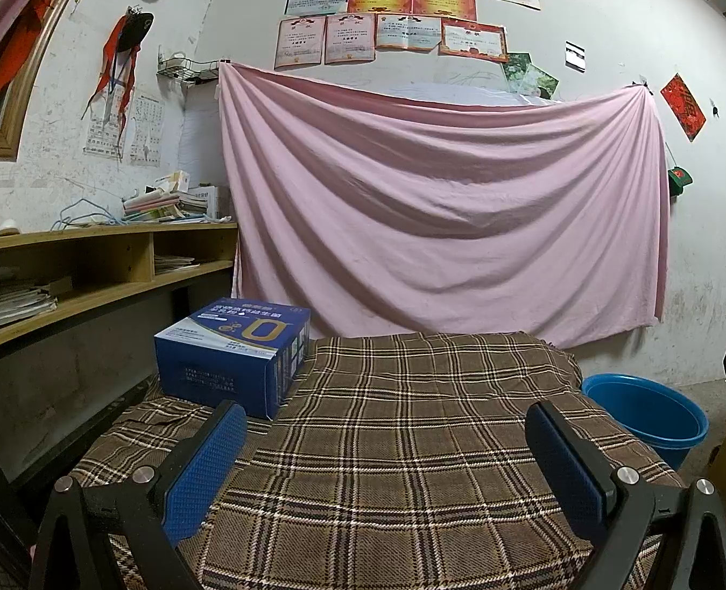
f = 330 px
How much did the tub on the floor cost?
I can't tell what the tub cost from a photo.
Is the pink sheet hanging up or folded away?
It is hanging up, draped across the wall.
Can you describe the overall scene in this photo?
A room with scuffed pale walls has a large surface covered in brown plaid cloth, with gripper fingers reaching in from both sides. A pink sheet hangs across the back wall below a row of certificates. Wooden shelves holding papers stand on the left, and a round tub sits on the floor to the right.
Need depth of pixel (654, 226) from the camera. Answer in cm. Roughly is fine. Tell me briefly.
About 99 centimetres from the camera.
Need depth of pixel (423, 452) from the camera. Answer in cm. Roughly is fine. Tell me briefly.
Close to 26 centimetres.
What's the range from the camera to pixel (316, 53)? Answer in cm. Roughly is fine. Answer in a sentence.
It's roughly 107 centimetres from the lens.
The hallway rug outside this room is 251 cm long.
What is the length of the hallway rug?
The hallway rug is 251 cm long.
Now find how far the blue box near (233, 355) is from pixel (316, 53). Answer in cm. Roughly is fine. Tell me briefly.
Around 129 centimetres.
